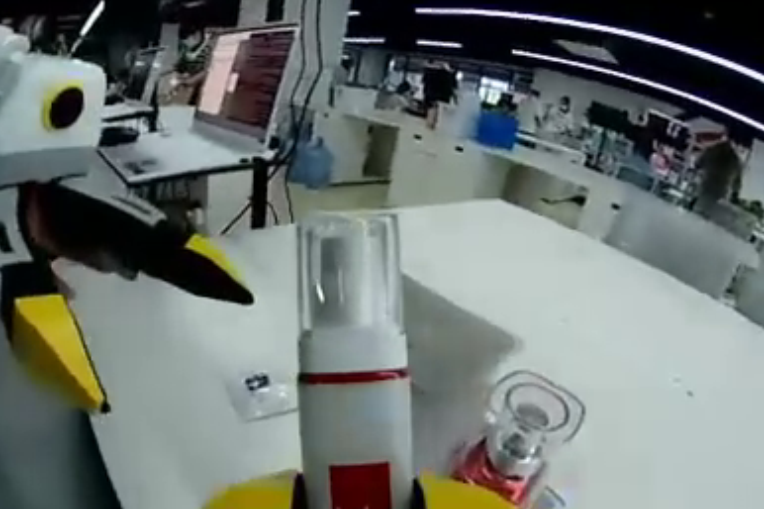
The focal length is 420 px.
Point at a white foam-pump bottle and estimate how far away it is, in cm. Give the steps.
Pixel: (357, 412)
Edge pixels: (301, 424), (409, 419)
Size in the image = √((409 - 301)² + (424 - 419)²) = 108 px
Actual size ≈ 2.7 cm
Distance from the camera = focal length × actual size / size in the image = 420 × 2.7 / 108 = 10.5 cm
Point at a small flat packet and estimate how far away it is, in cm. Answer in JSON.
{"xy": [260, 393], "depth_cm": 36.5}
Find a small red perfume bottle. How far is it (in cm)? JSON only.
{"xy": [511, 438], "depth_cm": 15.2}
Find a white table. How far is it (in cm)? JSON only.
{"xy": [685, 412], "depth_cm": 39.1}
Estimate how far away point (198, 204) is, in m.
2.090
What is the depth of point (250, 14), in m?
4.003
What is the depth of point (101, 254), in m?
0.205
